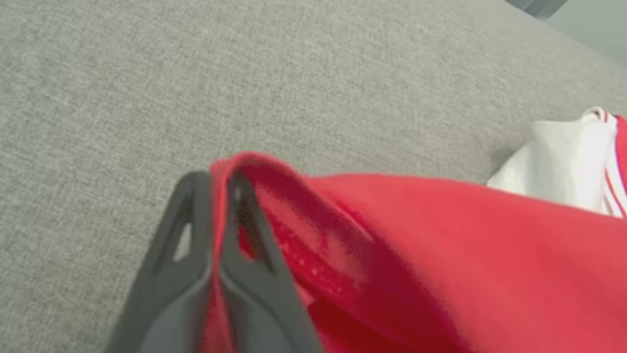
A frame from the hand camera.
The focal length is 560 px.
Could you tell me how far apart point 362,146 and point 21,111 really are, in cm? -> Roughly 14.1 cm.
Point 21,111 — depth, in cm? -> Roughly 18.0 cm.
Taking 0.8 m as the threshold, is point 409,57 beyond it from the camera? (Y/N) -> N.
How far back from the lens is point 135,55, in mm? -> Roughly 218 mm.
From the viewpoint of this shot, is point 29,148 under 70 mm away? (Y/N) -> N.
